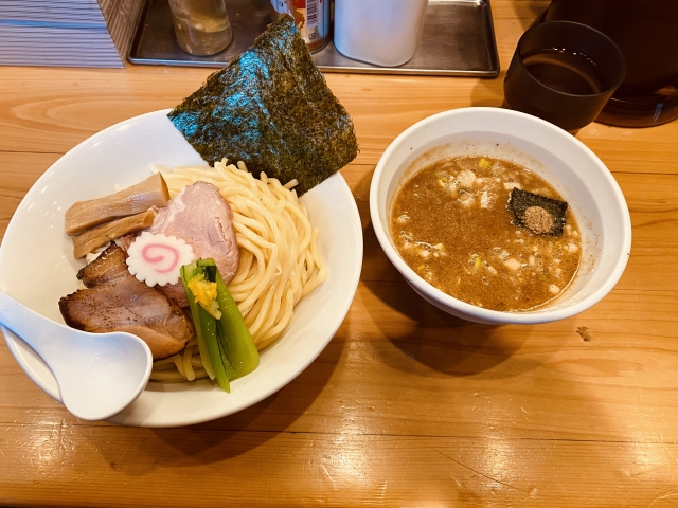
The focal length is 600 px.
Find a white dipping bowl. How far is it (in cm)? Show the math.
Position in the image: (537, 159)
Endpoints: (391, 144), (628, 252)
Size in the image = sqrt((628 - 391)^2 + (252 - 144)^2) = 260 px
True size ≈ 17.2 cm
Distance from the camera = focal length * true size / size in the image = 600 * 17.2 / 260 = 39.7 cm
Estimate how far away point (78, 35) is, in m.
0.501
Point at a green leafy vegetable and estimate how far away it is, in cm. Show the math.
Position in the image: (221, 330)
Endpoints: (195, 261), (236, 378)
Size in the image = sqrt((236 - 195)^2 + (378 - 261)^2) = 124 px
True size ≈ 6.9 cm
Distance from the camera = focal length * true size / size in the image = 600 * 6.9 / 124 = 33.4 cm
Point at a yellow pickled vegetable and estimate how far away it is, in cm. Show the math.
Position in the image: (204, 294)
Endpoints: (194, 276), (218, 319)
Size in the image = sqrt((218 - 194)^2 + (319 - 276)^2) = 49 px
True size ≈ 2.7 cm
Distance from the camera = focal length * true size / size in the image = 600 * 2.7 / 49 = 33.1 cm
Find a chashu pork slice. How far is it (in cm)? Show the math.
Position in the image: (125, 306)
Endpoints: (77, 277), (189, 339)
Size in the image = sqrt((189 - 77)^2 + (339 - 277)^2) = 128 px
True size ≈ 7.1 cm
Distance from the camera = focal length * true size / size in the image = 600 * 7.1 / 128 = 33.3 cm
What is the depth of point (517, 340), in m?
0.403
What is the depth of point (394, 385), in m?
0.385
